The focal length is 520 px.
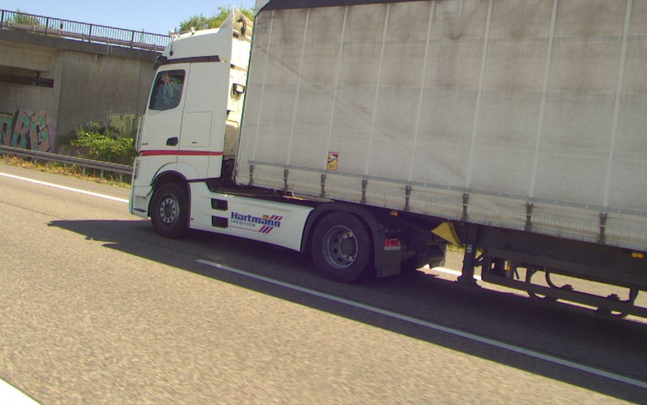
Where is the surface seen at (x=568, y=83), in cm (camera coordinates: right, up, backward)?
(281, 131, -567)

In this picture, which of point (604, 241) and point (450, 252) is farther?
point (450, 252)

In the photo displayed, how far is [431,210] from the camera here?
6.54m

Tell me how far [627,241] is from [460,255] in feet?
7.99

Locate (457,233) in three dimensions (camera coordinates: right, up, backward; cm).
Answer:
(189, -42, -716)

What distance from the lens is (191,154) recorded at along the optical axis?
9210 millimetres

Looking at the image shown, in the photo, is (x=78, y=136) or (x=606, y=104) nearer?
(x=606, y=104)

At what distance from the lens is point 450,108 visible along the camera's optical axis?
644 centimetres

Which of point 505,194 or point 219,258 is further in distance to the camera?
point 219,258

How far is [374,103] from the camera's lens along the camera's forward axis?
7.09m

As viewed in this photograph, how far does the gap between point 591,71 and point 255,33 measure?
17.2 feet

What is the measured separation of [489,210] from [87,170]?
2478 centimetres

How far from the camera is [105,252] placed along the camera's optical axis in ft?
25.0

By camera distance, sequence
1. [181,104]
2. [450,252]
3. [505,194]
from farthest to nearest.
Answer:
[181,104], [450,252], [505,194]

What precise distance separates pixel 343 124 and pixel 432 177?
1.56 meters

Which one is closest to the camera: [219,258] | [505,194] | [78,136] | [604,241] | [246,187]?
[604,241]

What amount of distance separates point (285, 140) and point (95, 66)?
25.6 m

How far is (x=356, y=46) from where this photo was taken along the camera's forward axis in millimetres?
7295

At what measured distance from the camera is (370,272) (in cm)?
704

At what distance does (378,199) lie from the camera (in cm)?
698

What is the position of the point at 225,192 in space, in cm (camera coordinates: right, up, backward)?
(-159, 16, -858)

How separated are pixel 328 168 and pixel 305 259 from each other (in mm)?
2030

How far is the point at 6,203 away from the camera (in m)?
11.8
